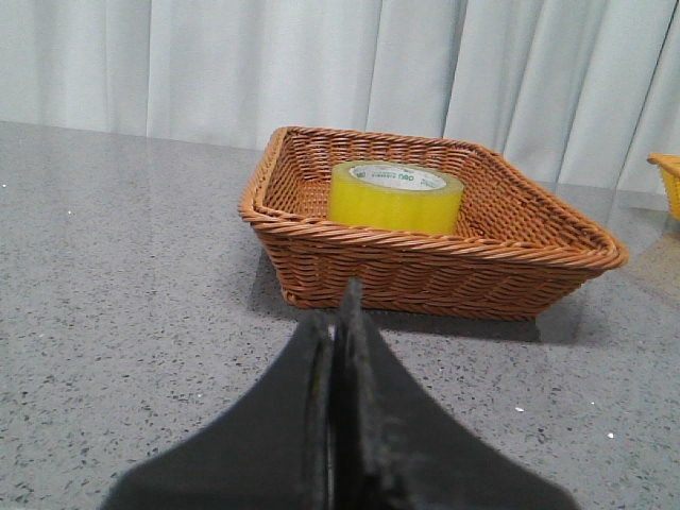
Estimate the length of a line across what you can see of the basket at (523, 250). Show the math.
True size ≈ 23.6 cm
Opposite edges: (241, 213), (614, 238)
Size in pixels = sqrt((614 - 241)^2 + (238 - 213)^2) = 374 px
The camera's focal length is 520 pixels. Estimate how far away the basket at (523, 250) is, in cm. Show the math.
Distance = focal length * true size / size in pixels = 520 * 23.6 / 374 = 32.8 cm
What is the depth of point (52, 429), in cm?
22.0
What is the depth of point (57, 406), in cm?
23.4
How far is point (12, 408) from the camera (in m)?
0.229
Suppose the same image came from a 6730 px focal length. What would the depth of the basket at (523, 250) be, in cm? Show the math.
Distance = focal length * true size / size in pixels = 6730 * 23.6 / 374 = 424.7 cm
